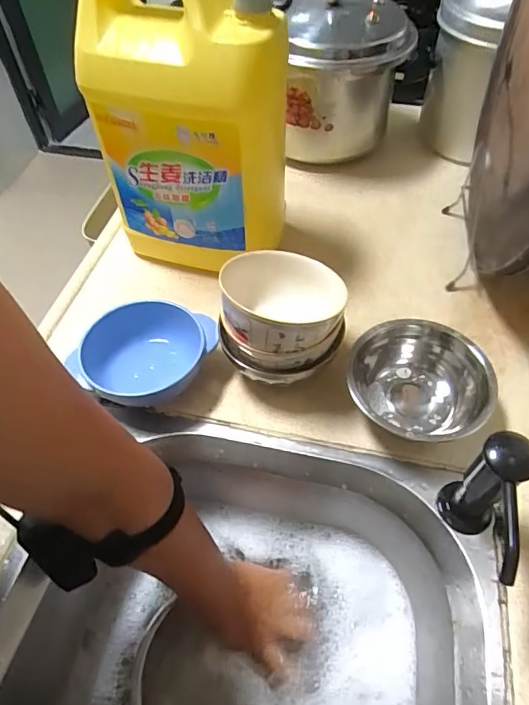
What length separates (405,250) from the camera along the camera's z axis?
0.61m

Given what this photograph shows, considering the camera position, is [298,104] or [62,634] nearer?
[62,634]

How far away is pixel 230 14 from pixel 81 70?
0.483 ft

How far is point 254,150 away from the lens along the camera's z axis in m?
0.51

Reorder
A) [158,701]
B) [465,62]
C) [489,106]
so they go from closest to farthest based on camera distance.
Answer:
[158,701]
[489,106]
[465,62]

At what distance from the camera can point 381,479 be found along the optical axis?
17.16 inches

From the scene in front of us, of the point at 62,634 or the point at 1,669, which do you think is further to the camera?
the point at 62,634

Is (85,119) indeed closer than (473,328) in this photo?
No

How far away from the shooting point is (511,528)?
31.1 cm

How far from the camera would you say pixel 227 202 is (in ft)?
1.66

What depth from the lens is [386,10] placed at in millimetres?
619

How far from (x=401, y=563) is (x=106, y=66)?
0.56 meters

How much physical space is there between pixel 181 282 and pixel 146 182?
0.415 feet

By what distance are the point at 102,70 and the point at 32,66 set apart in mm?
2072

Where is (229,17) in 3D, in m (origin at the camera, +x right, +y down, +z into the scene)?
(-0.031, -0.294, 0.432)

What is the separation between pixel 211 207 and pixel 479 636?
0.46m

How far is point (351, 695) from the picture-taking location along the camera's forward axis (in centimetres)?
43.3

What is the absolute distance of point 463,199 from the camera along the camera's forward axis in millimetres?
630

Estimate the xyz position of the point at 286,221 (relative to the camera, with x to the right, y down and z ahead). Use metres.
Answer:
(0.029, -0.173, 0.638)

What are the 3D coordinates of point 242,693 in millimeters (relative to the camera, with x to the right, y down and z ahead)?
(-20, 322, 443)

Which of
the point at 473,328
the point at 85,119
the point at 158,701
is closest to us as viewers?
the point at 158,701

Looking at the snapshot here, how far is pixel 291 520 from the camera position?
0.53m

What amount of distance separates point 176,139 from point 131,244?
6.87 inches
